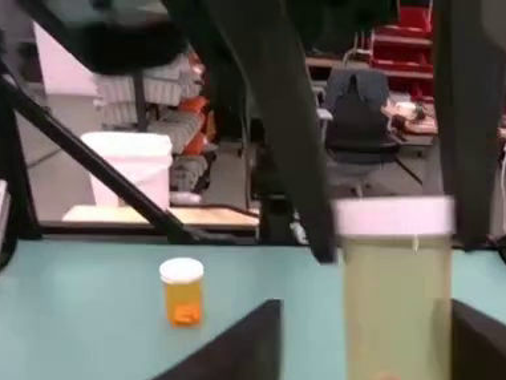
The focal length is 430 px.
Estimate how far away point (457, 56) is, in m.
0.08
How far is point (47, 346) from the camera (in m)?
0.43
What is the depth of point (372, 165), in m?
3.32
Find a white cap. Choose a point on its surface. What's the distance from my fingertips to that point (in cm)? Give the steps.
Where the fingertips would meet: at (359, 314), depth: about 10.9 cm
White cap: at (181, 270), depth: about 47.9 cm
Ahead = object depth - fingertip depth = 47.9 - 10.9 = 37.0 cm
Right of the fingertips: about -16.3 cm
Down from the fingertips: about 1.4 cm
Total distance = sqrt(ahead^2 + right^2 + down^2) = sqrt(37.0^2 + (-16.3)^2 + 1.4^2) = 40.5 cm
